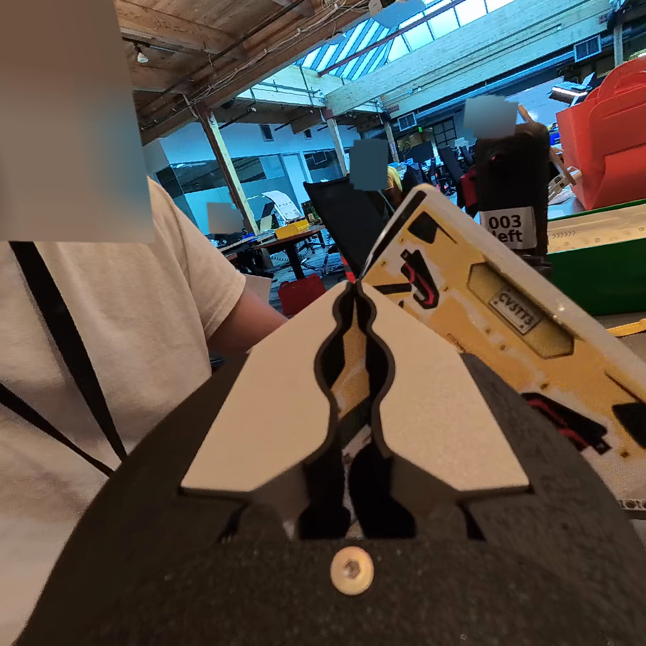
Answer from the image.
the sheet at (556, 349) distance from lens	12 cm
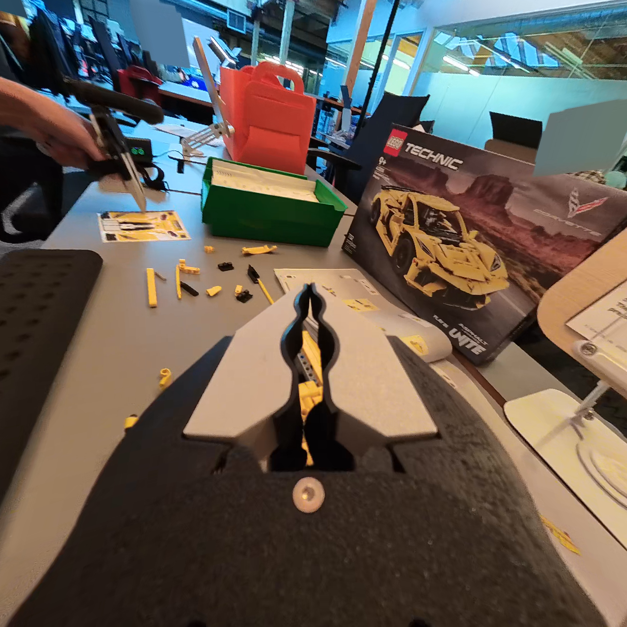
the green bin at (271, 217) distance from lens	54 cm
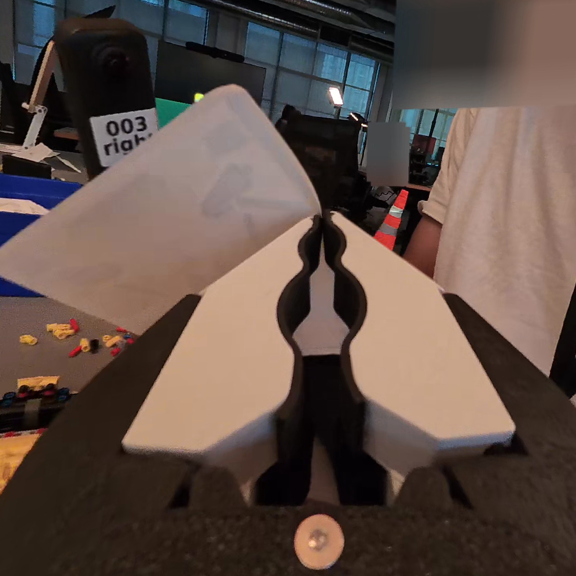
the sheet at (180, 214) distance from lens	13 cm
